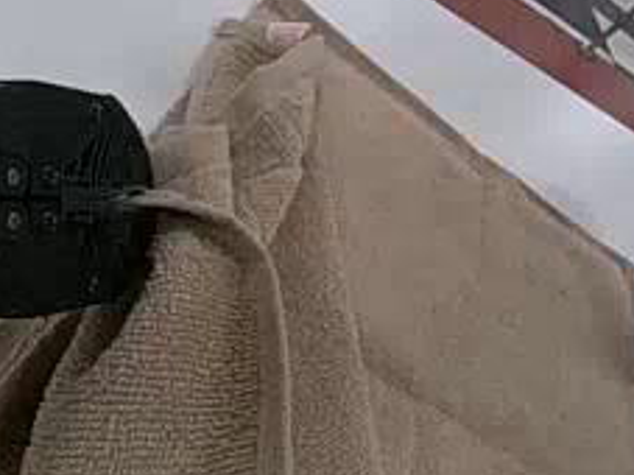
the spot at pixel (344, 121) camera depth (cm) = 34
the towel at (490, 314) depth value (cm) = 33
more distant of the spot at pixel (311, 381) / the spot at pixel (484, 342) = spot at pixel (484, 342)
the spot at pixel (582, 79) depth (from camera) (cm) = 295
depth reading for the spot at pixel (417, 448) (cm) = 27
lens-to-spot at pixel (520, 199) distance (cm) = 40
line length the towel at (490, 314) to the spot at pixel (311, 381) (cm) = 13
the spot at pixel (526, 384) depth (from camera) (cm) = 32
